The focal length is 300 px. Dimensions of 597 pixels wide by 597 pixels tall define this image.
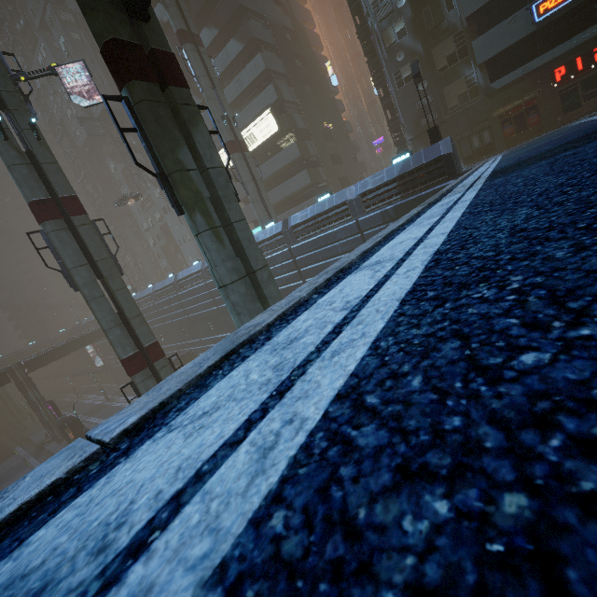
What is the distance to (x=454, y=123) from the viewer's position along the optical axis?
24.8 meters

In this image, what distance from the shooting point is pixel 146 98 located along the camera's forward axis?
331 inches

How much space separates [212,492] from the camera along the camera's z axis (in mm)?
635

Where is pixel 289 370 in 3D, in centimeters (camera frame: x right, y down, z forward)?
(-3, 26, 106)

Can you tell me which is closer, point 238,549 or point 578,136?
point 238,549

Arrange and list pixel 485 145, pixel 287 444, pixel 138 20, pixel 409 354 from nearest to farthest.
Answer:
pixel 287 444, pixel 409 354, pixel 138 20, pixel 485 145

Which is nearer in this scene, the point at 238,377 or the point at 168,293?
the point at 238,377

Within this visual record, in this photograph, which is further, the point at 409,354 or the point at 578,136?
the point at 578,136

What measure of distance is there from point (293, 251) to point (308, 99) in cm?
2388

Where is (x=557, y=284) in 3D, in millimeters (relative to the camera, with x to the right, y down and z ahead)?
(743, -39, 856)

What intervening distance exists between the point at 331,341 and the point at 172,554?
772 millimetres

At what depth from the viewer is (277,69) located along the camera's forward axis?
31969 mm

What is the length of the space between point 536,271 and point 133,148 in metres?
60.1

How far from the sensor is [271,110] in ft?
103

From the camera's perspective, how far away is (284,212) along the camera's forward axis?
3769 centimetres

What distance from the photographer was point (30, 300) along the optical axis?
7494 centimetres

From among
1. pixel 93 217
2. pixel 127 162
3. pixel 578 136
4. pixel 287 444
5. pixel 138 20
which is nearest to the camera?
pixel 287 444

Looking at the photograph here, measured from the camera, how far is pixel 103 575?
550mm

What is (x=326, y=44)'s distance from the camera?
51.3m

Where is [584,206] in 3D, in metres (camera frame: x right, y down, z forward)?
(1.38, -0.44, 1.45)

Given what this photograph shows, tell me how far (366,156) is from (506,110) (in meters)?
35.0

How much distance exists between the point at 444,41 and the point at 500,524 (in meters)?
32.5

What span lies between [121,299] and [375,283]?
60.5 ft
